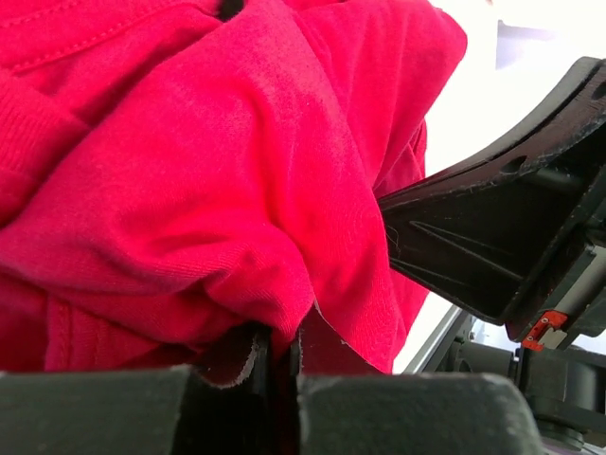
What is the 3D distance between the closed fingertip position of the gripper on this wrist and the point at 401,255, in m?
0.05

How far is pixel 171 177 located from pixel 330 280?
6.1 cm

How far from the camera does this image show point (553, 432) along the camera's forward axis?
0.32 m

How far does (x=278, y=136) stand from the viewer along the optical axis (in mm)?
101

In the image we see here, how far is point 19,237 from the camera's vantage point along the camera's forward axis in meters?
0.08

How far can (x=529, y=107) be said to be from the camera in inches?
22.59

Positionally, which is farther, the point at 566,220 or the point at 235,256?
the point at 566,220

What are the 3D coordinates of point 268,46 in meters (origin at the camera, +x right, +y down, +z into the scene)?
(-0.011, -0.051, 0.101)

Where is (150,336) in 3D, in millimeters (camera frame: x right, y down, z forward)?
(-41, 27, 95)

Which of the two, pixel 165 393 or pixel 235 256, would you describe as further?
pixel 235 256

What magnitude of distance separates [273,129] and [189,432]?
0.08 meters

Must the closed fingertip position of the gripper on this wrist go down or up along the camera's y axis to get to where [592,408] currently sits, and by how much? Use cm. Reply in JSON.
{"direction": "down", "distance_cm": 12.6}

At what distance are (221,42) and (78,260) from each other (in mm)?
64

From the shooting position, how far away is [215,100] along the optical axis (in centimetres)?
9.2

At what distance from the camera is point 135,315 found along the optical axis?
0.09 meters

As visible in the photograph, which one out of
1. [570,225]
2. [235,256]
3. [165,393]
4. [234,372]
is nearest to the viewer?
[165,393]

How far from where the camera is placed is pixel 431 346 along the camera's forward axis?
0.36 meters

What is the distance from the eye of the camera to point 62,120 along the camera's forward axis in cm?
8.4

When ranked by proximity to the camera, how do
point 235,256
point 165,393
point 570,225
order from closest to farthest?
point 165,393 < point 235,256 < point 570,225

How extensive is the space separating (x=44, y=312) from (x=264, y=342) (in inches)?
2.06

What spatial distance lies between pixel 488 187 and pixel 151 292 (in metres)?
0.12

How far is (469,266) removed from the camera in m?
0.15

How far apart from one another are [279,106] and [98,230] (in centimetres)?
5.5

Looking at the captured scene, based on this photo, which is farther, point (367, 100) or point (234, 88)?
point (367, 100)

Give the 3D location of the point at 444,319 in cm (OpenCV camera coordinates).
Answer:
(14.4, 9.5, 39.1)

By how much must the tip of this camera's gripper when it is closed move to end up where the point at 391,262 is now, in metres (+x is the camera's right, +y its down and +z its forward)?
(0.045, -0.010, 0.017)

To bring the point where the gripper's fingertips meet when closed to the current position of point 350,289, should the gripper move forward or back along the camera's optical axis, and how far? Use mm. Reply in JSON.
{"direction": "back", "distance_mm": 23}
